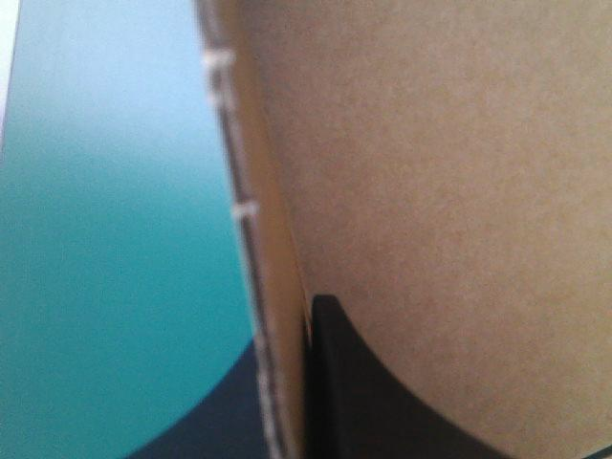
Relative to the camera, the spot at (406, 431) sits at a depth of 6.3 cm.
Relative to the camera, the spot at (264, 407) sits at a depth of 7.2 cm.
Relative to the camera, the spot at (269, 440) sits at a depth of 6.2 cm.
Relative to the camera, the spot at (248, 393) sits at a depth of 7.5 cm.
Relative to the camera, the spot at (346, 391) sits at a depth of 7.5 cm.
Relative to the camera, the spot at (181, 430) sits at a depth of 6.5 cm.
The distance separating the spot at (248, 393) and the spot at (406, 431) is roughly 2.5 cm.
